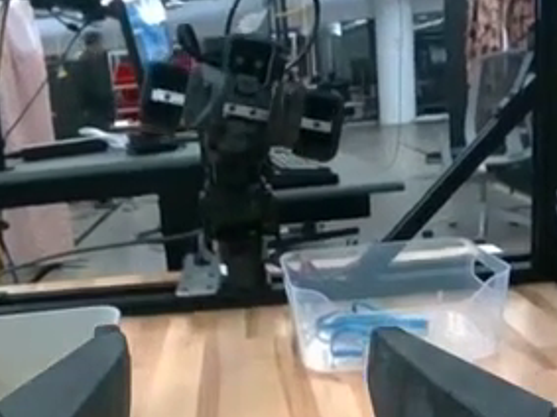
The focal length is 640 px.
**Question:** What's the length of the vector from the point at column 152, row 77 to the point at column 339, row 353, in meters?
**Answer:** 0.31 meters

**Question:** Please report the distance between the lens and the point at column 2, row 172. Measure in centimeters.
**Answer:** 112 centimeters

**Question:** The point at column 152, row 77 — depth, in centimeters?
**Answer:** 59 centimeters

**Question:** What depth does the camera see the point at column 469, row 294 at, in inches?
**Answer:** 29 inches

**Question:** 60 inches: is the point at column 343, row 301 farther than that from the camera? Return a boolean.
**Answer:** false

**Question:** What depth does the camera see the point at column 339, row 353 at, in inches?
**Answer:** 23 inches

